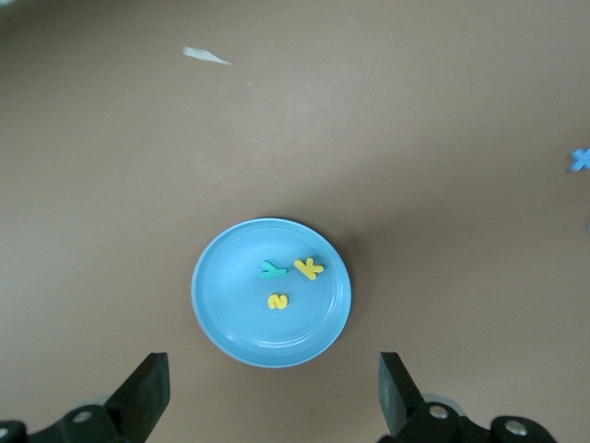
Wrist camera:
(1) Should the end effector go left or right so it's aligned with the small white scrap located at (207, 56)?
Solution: left
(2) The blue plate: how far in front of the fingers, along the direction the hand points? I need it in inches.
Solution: 11.5 inches
